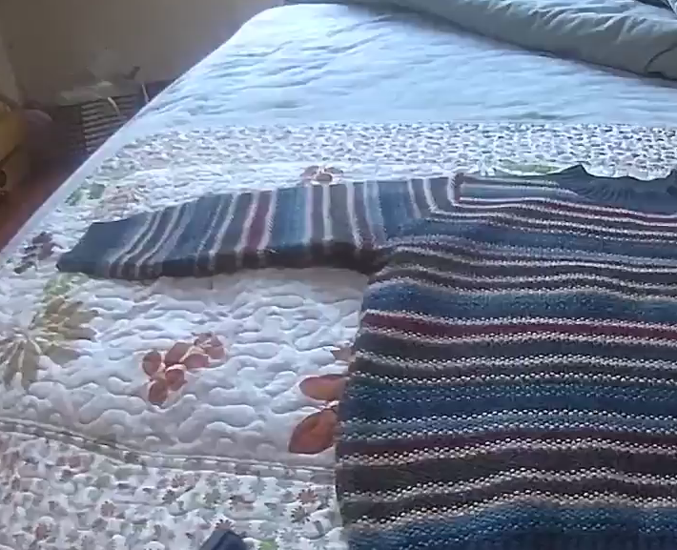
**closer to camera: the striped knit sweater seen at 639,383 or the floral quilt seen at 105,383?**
the striped knit sweater

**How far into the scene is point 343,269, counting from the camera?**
approximately 55.5 centimeters

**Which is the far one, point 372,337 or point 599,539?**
point 372,337

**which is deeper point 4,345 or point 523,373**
point 4,345

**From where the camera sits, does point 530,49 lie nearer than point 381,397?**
nope

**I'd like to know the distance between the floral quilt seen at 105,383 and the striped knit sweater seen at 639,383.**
approximately 43.5 centimeters

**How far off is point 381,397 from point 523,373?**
approximately 10.6 centimeters

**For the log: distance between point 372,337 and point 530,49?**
approximately 96.5 centimeters

